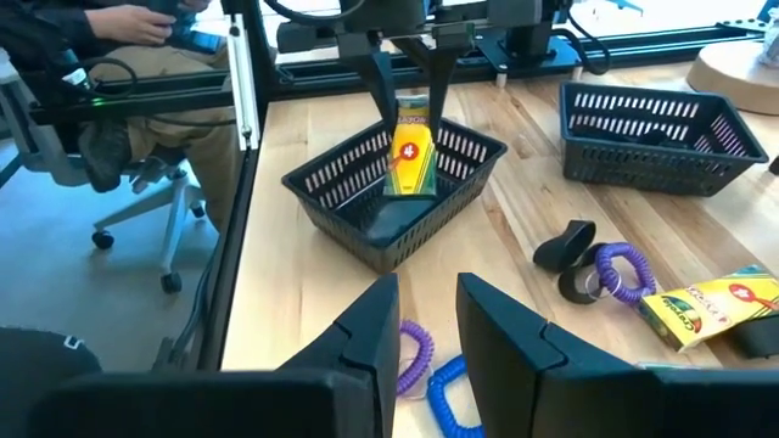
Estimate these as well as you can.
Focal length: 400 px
fingertip centering move for the yellow Crayola packet near (690, 312): right by 7.0 inches and down by 3.6 inches
gap fingertips the black basket near (674, 175): 13.1 inches
the yellow Crayola packet near (690, 312) z-depth: 10.0 inches
